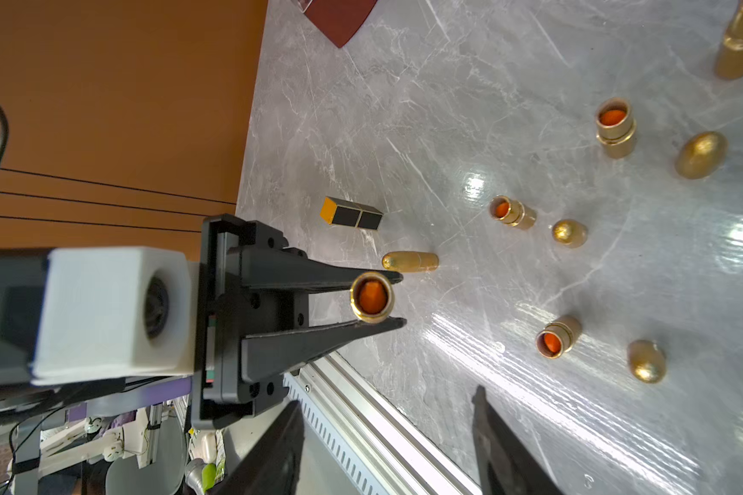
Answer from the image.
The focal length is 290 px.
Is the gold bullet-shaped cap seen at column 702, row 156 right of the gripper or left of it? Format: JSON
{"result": "right"}
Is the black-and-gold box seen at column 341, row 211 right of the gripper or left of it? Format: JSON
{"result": "left"}
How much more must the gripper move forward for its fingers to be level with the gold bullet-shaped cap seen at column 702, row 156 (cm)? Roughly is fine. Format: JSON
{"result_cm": 10}
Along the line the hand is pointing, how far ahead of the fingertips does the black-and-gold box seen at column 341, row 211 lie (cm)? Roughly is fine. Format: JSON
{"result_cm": 23}
